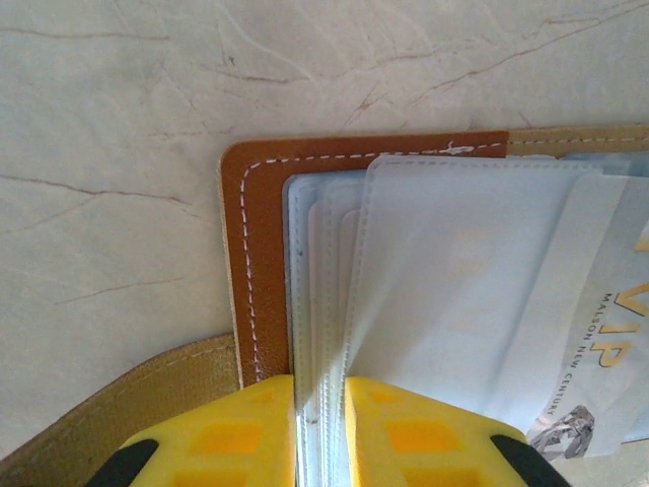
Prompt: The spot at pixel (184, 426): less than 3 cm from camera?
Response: No.

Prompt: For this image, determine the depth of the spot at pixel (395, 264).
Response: Roughly 8.1 cm.

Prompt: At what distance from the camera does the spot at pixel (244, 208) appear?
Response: 7.4 cm or so.

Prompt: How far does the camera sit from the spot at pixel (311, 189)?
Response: Looks like 7.3 cm.

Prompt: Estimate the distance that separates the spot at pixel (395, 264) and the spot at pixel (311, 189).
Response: That's roughly 2.3 cm.

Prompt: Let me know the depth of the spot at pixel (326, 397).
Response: I'd say 9.2 cm.

